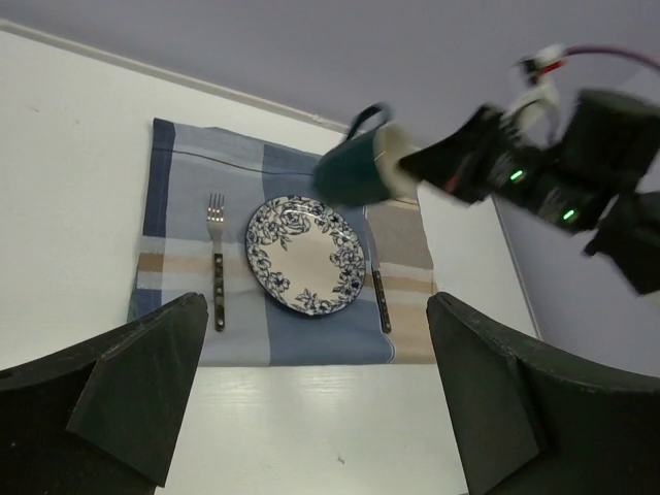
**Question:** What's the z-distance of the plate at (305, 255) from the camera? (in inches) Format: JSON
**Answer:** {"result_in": 26.3}

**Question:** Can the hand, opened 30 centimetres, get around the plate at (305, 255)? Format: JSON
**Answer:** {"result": true}

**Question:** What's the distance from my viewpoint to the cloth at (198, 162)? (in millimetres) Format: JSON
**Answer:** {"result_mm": 646}

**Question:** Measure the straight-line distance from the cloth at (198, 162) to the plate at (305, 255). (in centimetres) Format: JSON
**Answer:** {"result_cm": 22.8}

